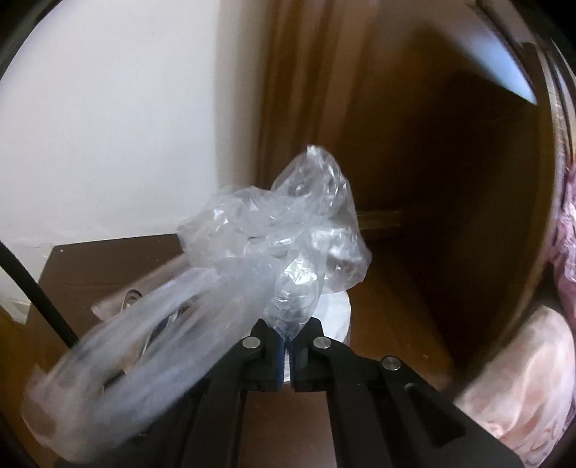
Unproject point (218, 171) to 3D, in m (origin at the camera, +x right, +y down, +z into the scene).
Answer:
(-0.066, -0.065, 0.192)

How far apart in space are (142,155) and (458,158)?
0.290 meters

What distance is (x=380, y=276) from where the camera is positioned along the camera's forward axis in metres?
0.216

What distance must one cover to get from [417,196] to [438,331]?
146mm

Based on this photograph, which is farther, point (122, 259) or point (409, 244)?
point (409, 244)

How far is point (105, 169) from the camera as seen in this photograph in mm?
149

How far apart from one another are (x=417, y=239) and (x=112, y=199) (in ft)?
1.099

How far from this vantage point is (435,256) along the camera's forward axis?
0.640 ft

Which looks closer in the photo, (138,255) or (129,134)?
(129,134)

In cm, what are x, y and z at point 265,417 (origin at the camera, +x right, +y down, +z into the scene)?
(-1.6, 12.2, 11.7)

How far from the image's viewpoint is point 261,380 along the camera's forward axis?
0.214 ft

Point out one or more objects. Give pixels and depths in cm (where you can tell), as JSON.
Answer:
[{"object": "crumpled clear plastic bag", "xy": [280, 234]}, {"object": "brown wooden panel", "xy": [432, 180], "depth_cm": 18.5}, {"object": "white wall", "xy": [107, 126]}]

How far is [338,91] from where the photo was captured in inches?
4.93

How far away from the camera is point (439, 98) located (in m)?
0.139

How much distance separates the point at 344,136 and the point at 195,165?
0.132 metres

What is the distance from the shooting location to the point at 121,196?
0.175 meters

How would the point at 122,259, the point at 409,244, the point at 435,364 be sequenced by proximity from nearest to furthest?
the point at 435,364, the point at 122,259, the point at 409,244

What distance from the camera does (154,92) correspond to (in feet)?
0.398
